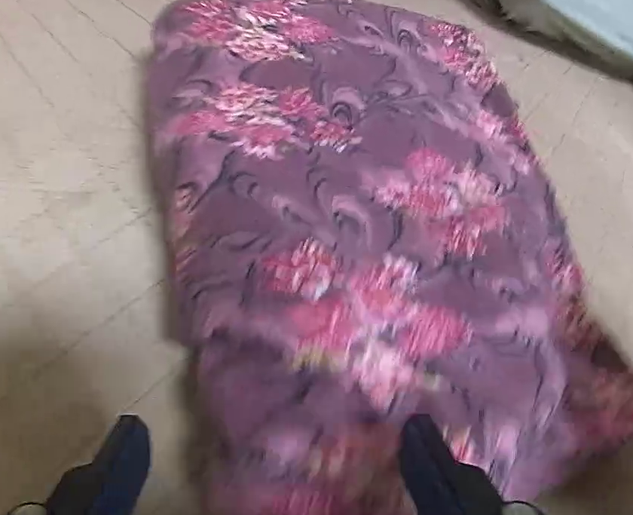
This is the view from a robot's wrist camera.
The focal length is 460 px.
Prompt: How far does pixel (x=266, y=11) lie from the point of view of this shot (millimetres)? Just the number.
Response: 243

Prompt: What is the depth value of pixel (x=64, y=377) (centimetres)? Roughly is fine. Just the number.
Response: 16

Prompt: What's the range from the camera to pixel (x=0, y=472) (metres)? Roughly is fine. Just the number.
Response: 0.13

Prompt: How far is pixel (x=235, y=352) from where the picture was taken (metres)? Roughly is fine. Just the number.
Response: 0.15

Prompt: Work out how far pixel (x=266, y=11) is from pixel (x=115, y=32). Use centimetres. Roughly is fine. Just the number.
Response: 13

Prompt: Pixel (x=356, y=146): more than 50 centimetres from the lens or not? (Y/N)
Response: N

